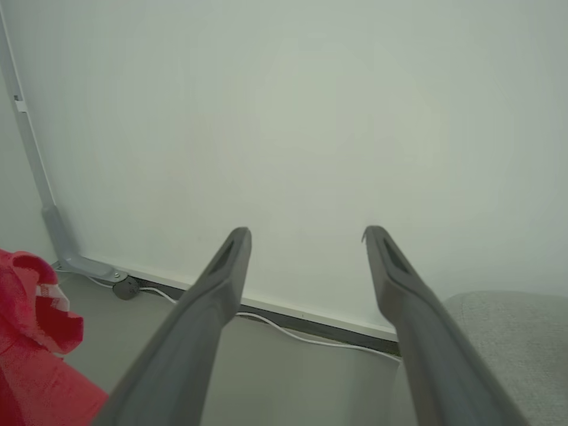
### Who is nearer to the camera, the spot at 122,131 or the spot at 31,219?
Options: the spot at 31,219 | the spot at 122,131
the spot at 122,131

### what depth is the grey metal post at 31,154 at
Options: 30 centimetres | 62 centimetres
62 centimetres

### Which is at a greater distance from the camera, the spot at 538,16 or the spot at 208,225?
Options: the spot at 538,16 | the spot at 208,225
the spot at 208,225

### The spot at 16,246 or the spot at 321,146, farther from camera?
Options: the spot at 321,146 | the spot at 16,246
the spot at 16,246

### Kindly provide the distance between the spot at 122,131 and the spot at 208,225.
Options: 16 centimetres | 24 centimetres | 11 centimetres
24 centimetres

